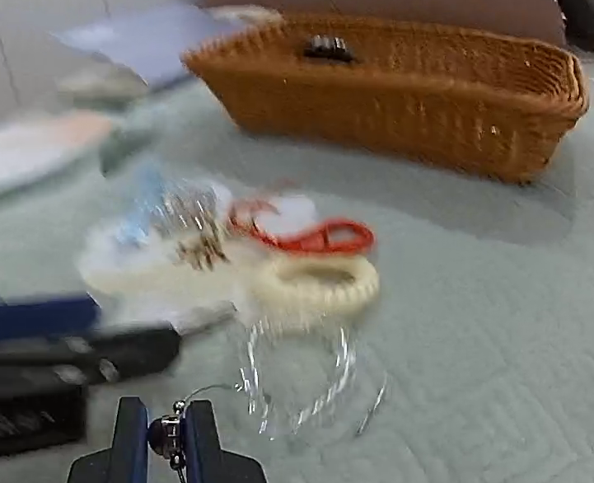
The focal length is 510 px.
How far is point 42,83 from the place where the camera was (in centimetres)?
125.3

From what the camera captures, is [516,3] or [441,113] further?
[516,3]

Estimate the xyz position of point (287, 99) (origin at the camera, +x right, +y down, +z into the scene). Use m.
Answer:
(-0.003, -0.098, 0.343)

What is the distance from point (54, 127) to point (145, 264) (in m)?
0.299

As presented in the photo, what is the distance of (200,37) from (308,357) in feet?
1.731

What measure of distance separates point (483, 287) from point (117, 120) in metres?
0.362

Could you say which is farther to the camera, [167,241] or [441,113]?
[441,113]

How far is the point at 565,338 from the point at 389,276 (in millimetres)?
87

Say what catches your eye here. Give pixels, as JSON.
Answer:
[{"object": "clear crystal-bead necklace", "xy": [298, 371]}, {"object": "cream spiral bracelet", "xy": [319, 286]}]

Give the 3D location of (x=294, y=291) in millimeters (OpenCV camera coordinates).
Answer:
(-1, 21, 221)

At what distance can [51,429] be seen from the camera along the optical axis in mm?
108

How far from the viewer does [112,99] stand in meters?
0.517

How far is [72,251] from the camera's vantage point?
0.862 feet

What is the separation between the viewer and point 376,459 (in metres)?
0.153

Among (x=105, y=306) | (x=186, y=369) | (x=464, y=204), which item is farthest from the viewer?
(x=464, y=204)

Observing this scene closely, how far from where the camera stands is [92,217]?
0.963 feet

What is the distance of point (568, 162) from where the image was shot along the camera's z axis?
33.5cm

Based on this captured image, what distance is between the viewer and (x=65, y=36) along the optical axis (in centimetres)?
54.3
